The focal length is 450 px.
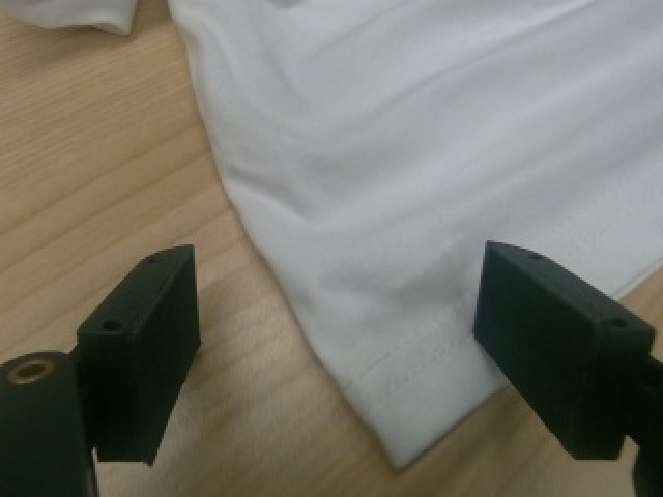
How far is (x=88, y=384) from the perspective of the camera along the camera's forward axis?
63 mm

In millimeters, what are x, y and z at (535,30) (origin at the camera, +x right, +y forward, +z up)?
(64, 148, 69)

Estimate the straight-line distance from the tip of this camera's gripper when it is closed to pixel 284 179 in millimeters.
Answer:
32

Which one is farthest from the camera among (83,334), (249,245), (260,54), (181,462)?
(260,54)

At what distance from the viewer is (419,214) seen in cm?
12.2

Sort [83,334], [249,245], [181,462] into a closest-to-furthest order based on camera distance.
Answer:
[83,334], [181,462], [249,245]

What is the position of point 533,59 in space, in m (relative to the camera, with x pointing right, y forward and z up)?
(0.063, 0.146, 0.059)

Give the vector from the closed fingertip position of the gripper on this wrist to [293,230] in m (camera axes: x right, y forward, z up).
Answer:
(-0.010, 0.006, 0.012)

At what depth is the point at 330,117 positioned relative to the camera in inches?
5.29

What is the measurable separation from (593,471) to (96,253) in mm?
128

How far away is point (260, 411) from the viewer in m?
0.103

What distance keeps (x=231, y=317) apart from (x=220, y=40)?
0.088 m

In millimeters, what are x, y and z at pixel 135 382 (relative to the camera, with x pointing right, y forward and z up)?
(-29, 64, -20)

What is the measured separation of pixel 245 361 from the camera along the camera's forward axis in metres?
0.107

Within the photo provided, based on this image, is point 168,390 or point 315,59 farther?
point 315,59

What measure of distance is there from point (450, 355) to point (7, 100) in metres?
0.150

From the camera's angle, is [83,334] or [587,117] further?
[587,117]

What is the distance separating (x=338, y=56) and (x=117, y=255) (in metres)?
0.090

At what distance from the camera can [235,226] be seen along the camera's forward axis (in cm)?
12.0

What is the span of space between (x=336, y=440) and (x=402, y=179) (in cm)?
7.0

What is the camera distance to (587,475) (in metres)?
0.103

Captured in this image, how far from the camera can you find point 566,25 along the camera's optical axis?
0.149 meters

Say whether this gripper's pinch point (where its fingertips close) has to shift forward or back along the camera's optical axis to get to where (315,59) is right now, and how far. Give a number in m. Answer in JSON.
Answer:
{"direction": "forward", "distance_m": 0.026}

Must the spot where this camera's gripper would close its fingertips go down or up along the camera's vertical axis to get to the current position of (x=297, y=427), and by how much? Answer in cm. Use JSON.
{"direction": "down", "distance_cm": 3.3}

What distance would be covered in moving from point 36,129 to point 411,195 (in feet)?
0.371

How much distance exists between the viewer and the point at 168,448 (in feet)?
0.322
